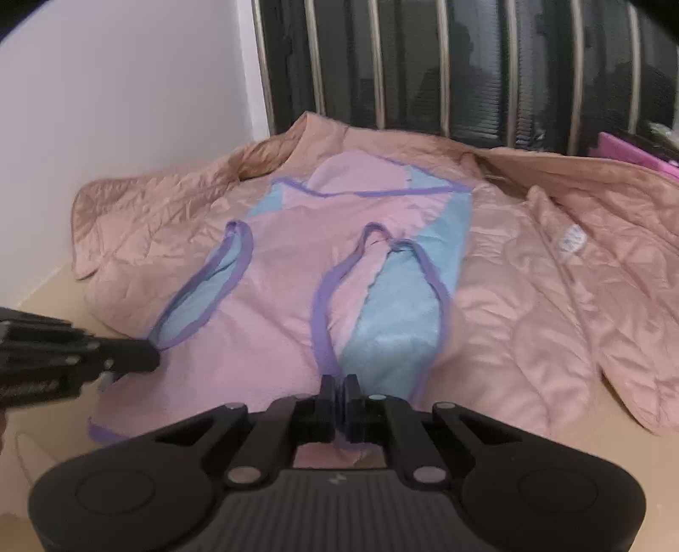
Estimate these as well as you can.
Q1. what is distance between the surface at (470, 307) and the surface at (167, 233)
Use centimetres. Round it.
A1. 36 centimetres

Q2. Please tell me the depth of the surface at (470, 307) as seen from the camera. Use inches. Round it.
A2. 9 inches

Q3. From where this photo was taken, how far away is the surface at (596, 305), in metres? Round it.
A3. 0.20 metres

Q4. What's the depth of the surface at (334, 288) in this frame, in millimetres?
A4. 239 millimetres

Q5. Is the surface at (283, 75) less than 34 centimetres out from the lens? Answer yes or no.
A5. no

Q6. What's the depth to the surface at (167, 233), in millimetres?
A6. 363 millimetres

